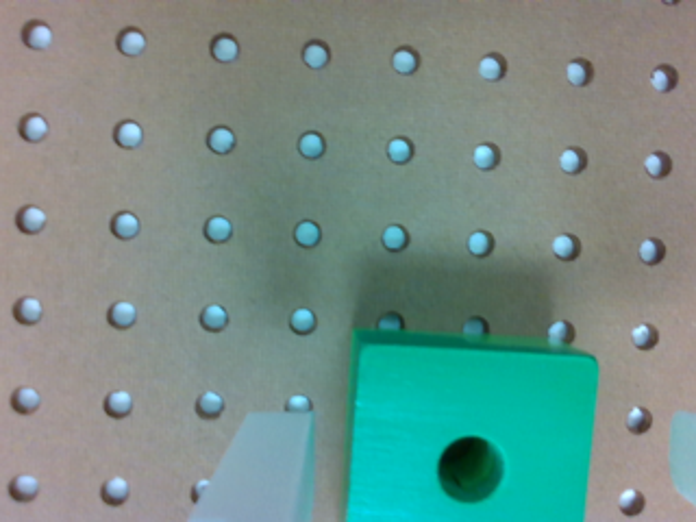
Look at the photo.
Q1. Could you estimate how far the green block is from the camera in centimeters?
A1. 16.4 cm

